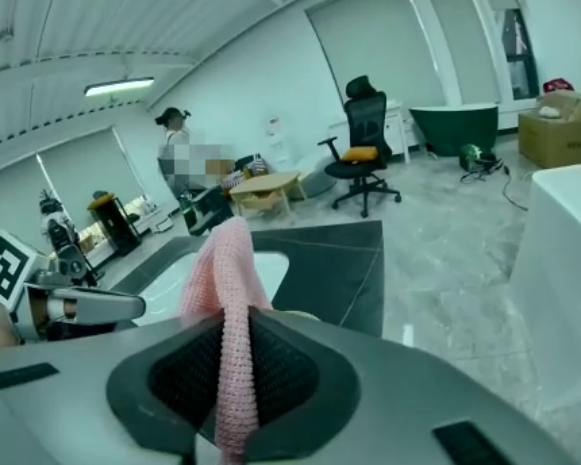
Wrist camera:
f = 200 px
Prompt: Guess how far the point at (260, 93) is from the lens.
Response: 9.7 ft

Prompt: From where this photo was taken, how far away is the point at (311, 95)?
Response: 9.3 ft

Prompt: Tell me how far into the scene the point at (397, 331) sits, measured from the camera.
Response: 3.3 ft

